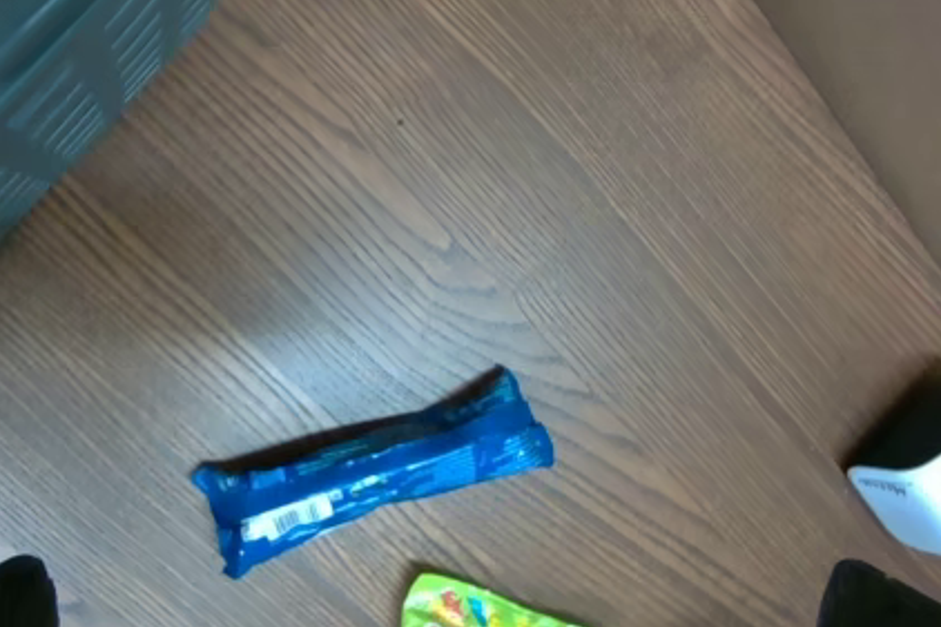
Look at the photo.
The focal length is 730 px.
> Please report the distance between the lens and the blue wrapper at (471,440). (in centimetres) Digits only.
40.2
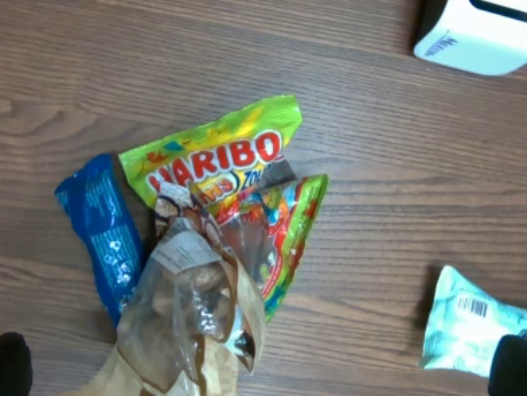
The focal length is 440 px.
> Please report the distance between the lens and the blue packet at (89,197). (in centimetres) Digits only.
30.2
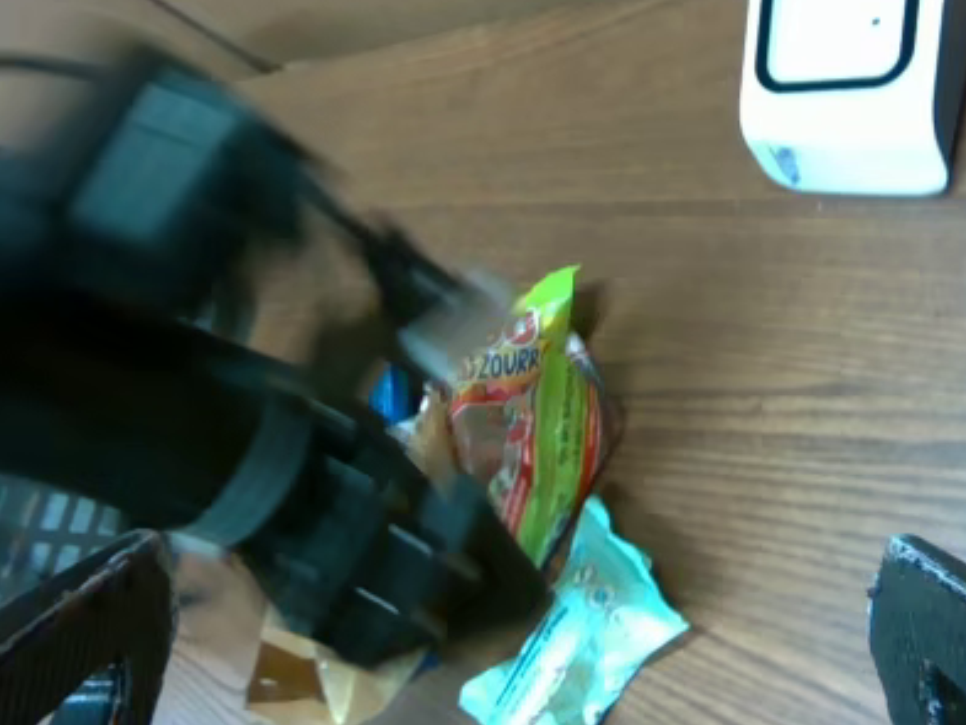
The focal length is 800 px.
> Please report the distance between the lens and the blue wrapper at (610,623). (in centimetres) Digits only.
37.4
